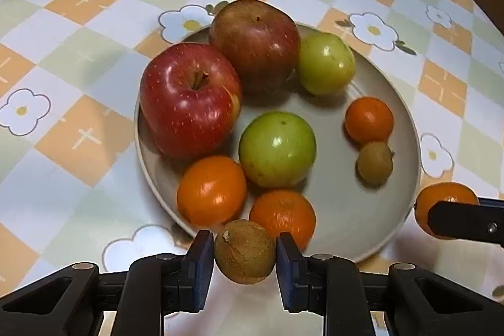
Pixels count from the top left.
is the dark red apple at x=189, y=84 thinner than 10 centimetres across yes
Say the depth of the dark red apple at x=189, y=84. approx. 20.5 centimetres
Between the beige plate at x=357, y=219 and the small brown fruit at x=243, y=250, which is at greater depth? the beige plate
